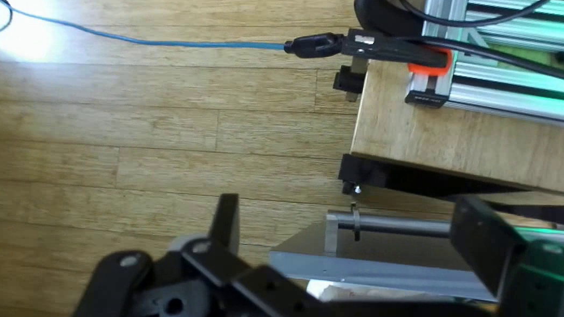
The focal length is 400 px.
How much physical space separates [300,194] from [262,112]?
0.884 feet

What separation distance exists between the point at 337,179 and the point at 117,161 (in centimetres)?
67.8

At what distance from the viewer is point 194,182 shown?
3.898 feet

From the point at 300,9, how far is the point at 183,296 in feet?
3.861

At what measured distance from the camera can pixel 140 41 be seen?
1236mm

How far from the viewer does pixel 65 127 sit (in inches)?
49.46

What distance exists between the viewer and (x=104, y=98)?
4.089 feet

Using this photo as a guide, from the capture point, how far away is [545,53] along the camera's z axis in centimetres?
40.3

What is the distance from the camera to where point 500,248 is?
0.130 m

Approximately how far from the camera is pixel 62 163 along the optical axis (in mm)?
1247

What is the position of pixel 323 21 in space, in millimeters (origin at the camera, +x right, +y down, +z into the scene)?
(120, -401, 1170)

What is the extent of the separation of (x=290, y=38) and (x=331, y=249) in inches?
37.53

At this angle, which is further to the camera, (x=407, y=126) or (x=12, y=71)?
(x=12, y=71)

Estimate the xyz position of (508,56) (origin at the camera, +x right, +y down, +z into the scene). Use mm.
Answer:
(206, -93, 369)

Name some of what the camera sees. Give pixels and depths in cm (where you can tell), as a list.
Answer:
- blue cable (164, 42)
- wooden base table (488, 155): 42.1 cm

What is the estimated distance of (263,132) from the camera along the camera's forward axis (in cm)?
117.6

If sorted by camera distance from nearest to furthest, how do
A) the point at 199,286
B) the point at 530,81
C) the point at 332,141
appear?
the point at 199,286, the point at 530,81, the point at 332,141

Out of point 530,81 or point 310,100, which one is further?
point 310,100
